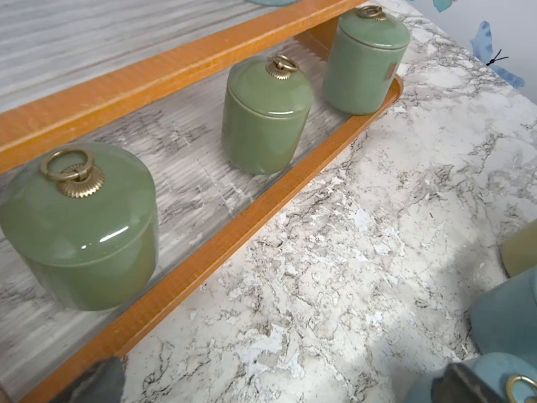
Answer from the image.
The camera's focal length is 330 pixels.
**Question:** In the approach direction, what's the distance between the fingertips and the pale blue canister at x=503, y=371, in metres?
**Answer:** 0.065

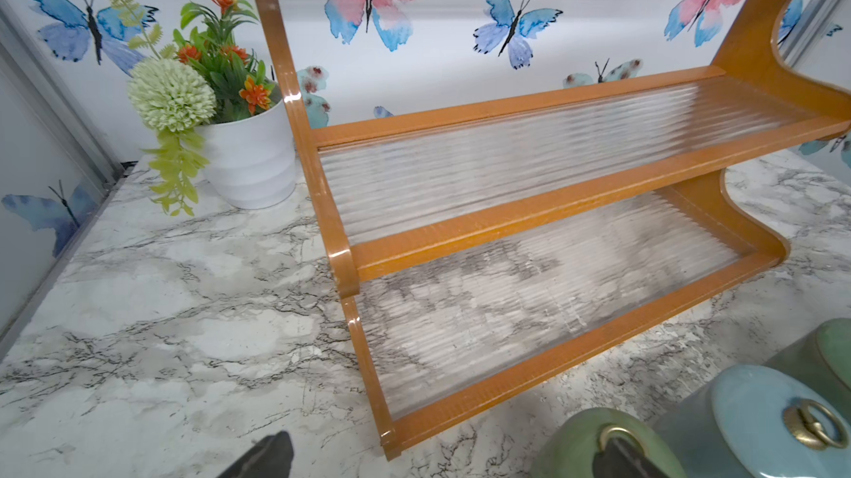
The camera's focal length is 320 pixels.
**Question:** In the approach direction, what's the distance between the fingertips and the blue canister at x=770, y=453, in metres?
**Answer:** 0.050

